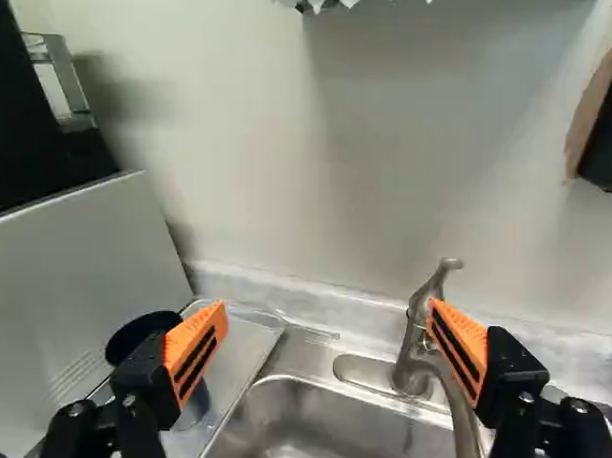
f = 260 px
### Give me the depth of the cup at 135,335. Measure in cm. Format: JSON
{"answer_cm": 35.5}

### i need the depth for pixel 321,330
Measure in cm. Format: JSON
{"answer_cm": 51.4}

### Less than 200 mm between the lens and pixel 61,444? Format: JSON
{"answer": true}

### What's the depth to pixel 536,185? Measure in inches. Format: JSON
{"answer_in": 11.9}

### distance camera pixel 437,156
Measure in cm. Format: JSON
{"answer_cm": 33.5}

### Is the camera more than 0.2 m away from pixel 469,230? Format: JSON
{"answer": true}

